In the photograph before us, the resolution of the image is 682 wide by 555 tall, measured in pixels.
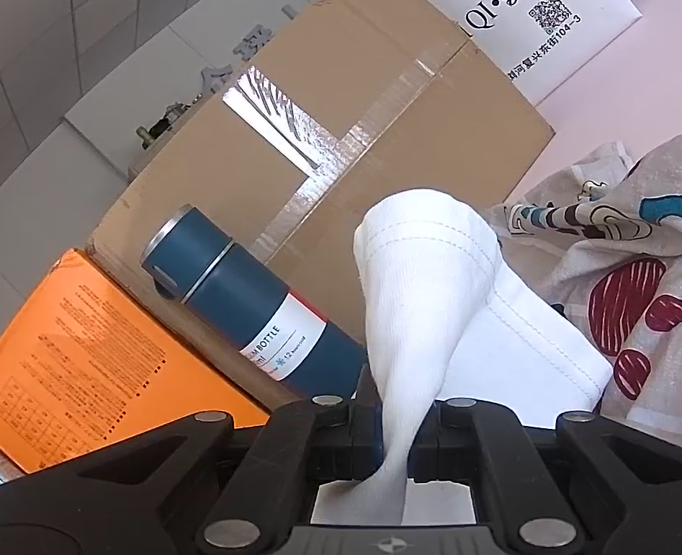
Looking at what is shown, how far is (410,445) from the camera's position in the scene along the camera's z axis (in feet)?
0.330

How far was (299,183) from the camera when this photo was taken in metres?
0.494

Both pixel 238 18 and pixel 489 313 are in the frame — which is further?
pixel 238 18

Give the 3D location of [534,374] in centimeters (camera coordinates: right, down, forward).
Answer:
(6.0, 3.1, 15.9)

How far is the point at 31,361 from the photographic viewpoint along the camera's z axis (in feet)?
1.407

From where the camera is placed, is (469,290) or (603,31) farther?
(603,31)

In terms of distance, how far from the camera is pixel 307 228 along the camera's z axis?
496 mm

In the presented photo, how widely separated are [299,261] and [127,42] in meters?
4.182

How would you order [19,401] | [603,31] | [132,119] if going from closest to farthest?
1. [19,401]
2. [603,31]
3. [132,119]

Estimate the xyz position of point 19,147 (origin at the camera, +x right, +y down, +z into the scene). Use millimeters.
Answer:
(-2487, -947, 3503)

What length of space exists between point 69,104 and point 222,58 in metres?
1.392

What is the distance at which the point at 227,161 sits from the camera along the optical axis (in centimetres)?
48.1

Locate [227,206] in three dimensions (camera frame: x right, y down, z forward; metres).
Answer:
(-0.103, -0.064, 0.480)

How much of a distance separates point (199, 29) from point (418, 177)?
4.511 m

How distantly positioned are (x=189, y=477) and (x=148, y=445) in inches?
0.48

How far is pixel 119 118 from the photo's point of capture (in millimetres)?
3975

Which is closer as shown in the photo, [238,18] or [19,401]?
[19,401]

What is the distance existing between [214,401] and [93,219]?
3.915 meters

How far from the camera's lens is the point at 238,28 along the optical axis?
4.415 metres

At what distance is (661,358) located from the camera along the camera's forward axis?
0.176 m

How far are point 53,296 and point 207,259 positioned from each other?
0.549 ft

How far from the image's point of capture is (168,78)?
13.612 ft

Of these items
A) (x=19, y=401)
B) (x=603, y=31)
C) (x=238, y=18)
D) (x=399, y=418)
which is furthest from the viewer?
(x=238, y=18)
